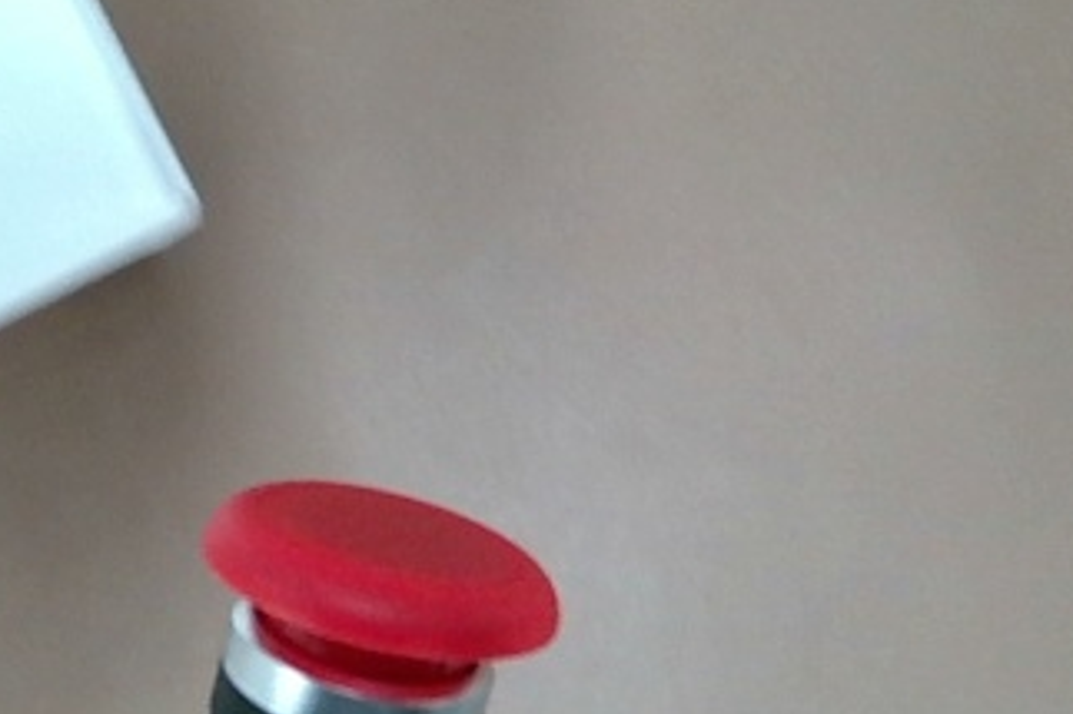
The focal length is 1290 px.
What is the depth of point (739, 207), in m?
0.434
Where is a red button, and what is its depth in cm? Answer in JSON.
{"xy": [390, 589], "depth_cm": 13.1}
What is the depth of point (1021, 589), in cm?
43.6
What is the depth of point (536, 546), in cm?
43.3
